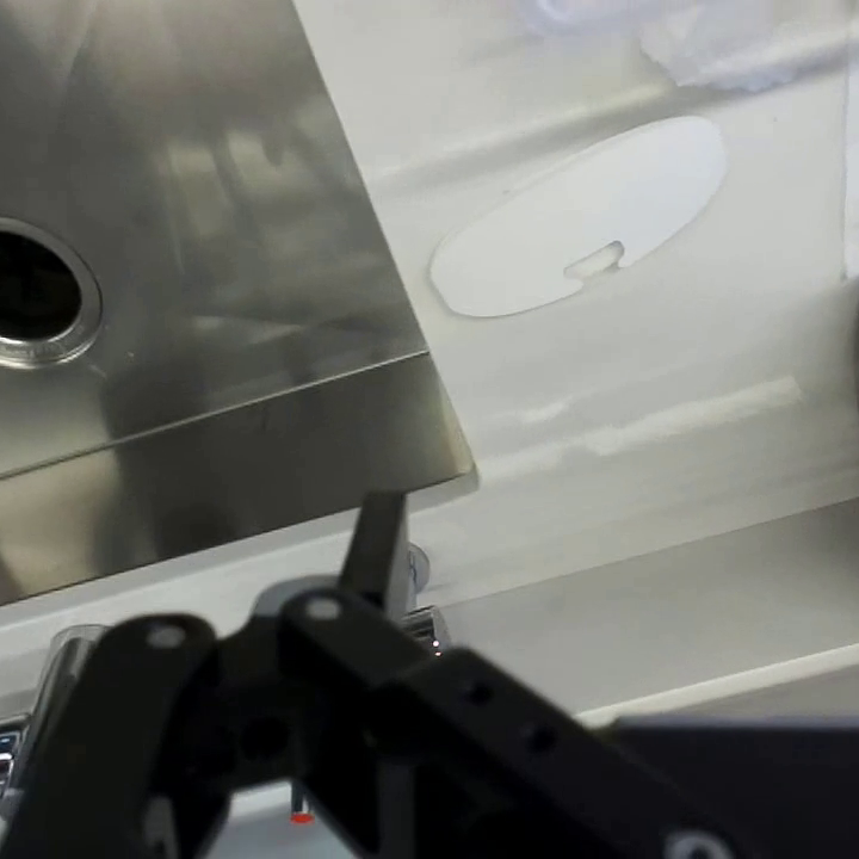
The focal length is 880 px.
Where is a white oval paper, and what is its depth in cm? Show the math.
Position in the image: (575, 215)
Edges: (447, 307), (721, 134)
Apparent size = √((721 − 447)² + (307 − 134)²) = 324 px
True size ≈ 14.9 cm
Depth = focal length × true size ÷ apparent size = 880 × 14.9 ÷ 324 = 40.5 cm
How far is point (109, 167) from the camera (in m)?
0.544
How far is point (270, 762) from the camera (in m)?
0.115
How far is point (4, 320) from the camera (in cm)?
60.5
